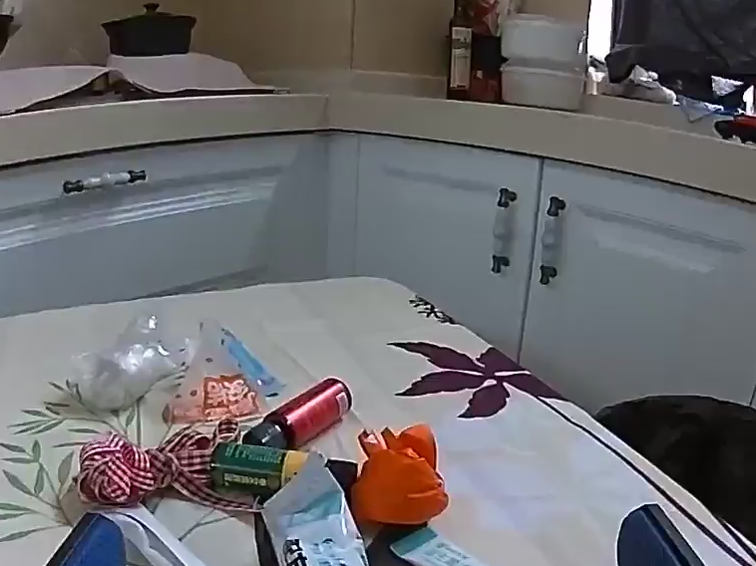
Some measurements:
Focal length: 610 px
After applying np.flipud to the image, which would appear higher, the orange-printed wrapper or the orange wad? the orange wad
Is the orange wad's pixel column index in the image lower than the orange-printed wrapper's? no
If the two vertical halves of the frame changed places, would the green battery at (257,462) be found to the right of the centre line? yes
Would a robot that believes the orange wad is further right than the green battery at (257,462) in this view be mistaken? no
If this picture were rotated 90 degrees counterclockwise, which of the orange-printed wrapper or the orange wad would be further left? the orange-printed wrapper
